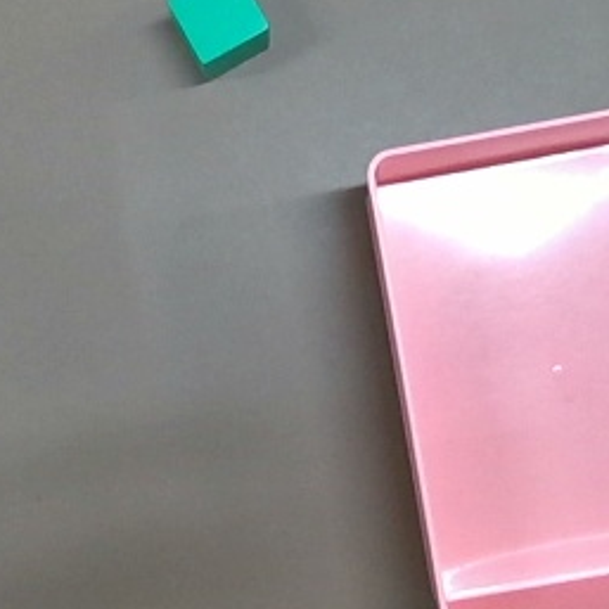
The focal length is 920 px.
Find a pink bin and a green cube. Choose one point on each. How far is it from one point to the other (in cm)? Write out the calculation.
Pink bin: pixel (593, 278), depth ≈ 63.0 cm
Green cube: pixel (219, 17), depth ≈ 57.7 cm
Offset across the image ≈ 30.2 cm
Depth offset = 63.0 - 57.7 = 5.3 cm
Distance = √(offset across the image² + depth offset²) = √(30.2² + 5.3²) = 30.7 cm
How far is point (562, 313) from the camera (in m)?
0.633
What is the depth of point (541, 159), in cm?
62.3
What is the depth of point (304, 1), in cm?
61.8
